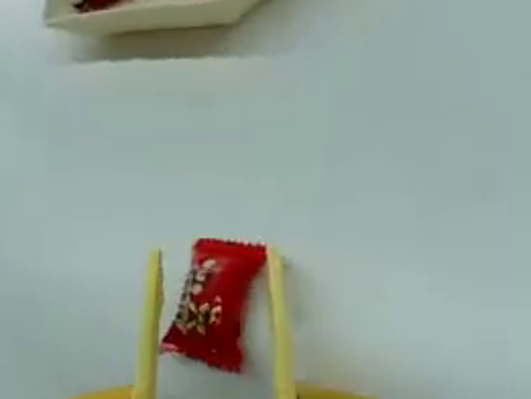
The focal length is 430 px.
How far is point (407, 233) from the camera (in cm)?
12.9
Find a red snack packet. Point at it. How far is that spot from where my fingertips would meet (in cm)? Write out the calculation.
Where the fingertips would meet: pixel (250, 362), depth ≈ 12.8 cm
Red snack packet: pixel (204, 330), depth ≈ 13.3 cm
Ahead = object depth - fingertip depth = 13.3 - 12.8 = 0.5 cm
Right of the fingertips ≈ -1.5 cm
Down from the fingertips ≈ -0.9 cm
Distance = sqrt(ahead^2 + right^2 + down^2) = sqrt(0.5^2 + (-1.5)^2 + (-0.9)^2) = 1.8 cm
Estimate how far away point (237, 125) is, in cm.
17.3
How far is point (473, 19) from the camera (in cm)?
14.9
